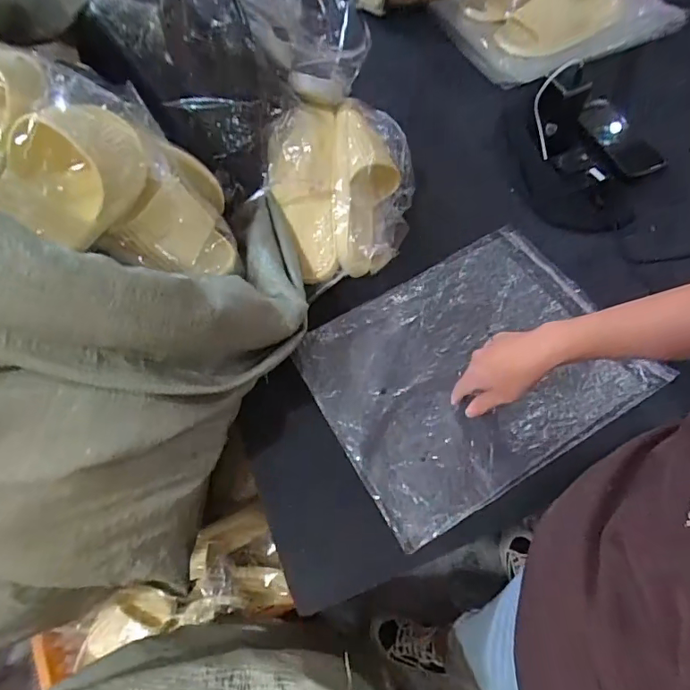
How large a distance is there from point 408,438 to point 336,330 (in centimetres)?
17.6

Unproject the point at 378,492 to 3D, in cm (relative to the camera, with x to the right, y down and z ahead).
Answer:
(3.8, 16.9, 58.1)

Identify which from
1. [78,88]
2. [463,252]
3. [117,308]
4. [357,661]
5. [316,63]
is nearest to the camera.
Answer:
[117,308]

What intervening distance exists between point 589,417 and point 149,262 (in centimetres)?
53.8

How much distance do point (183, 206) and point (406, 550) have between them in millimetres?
447

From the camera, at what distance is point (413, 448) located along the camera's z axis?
1.979 ft

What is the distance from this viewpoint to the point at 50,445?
0.417 meters

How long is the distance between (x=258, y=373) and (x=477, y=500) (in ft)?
0.933

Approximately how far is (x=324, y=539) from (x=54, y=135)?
0.479 metres

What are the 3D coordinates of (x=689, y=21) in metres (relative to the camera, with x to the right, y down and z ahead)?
(0.732, -0.687, 1.076)

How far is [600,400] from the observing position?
24.54 inches

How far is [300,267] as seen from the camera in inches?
26.40

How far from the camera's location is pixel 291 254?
2.215 ft

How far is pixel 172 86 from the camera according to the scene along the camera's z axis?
717 mm

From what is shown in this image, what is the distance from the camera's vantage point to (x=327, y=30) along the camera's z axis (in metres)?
0.715

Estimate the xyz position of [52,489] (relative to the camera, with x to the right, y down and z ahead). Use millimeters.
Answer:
(-252, 124, 436)

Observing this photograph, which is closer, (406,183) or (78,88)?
(78,88)

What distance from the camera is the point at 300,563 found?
555mm

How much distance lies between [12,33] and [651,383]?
2.905 feet

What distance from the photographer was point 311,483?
58.5 centimetres

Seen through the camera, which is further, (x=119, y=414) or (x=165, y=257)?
(x=165, y=257)

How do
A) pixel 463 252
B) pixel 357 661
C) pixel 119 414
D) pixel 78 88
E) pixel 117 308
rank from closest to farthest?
pixel 117 308 → pixel 119 414 → pixel 78 88 → pixel 463 252 → pixel 357 661

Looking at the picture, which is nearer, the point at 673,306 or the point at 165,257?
the point at 673,306
